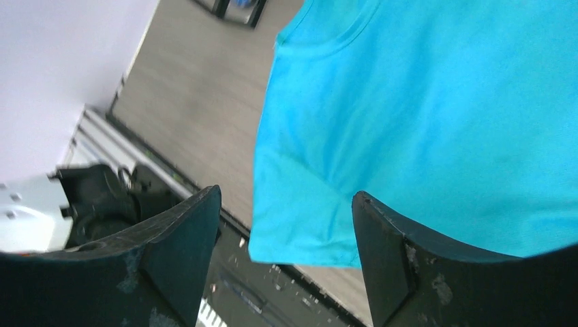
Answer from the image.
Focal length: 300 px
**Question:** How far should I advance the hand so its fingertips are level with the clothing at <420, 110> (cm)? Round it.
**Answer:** Estimated 14 cm.

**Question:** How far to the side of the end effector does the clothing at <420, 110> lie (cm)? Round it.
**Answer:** It comes to 13 cm to the right.

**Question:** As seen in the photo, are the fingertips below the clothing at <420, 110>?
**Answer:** Yes.

